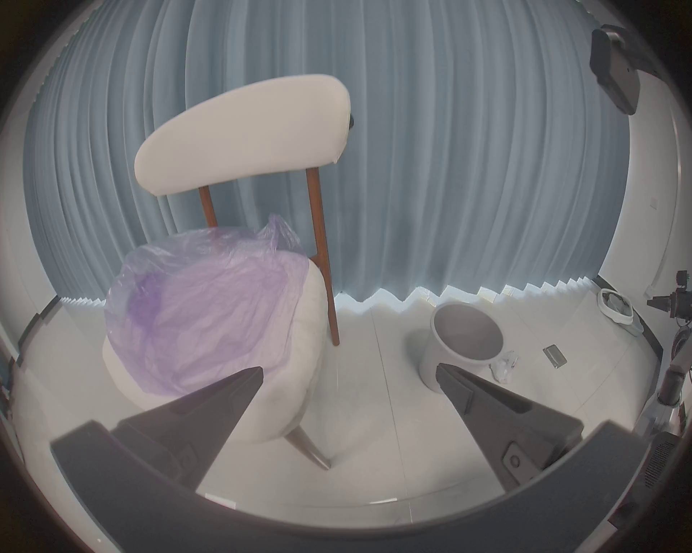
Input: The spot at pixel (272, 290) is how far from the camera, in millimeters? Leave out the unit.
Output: 269
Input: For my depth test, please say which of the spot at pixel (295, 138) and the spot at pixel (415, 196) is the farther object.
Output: spot at pixel (415, 196)
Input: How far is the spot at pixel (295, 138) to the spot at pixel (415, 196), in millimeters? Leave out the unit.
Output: 462
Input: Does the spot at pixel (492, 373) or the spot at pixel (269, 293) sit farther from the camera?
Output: spot at pixel (492, 373)
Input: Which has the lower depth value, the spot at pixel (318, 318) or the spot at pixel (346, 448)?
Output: spot at pixel (318, 318)
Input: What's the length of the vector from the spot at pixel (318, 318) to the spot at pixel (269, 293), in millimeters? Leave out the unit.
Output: 86
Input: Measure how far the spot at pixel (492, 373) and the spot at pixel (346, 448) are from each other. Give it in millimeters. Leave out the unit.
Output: 572
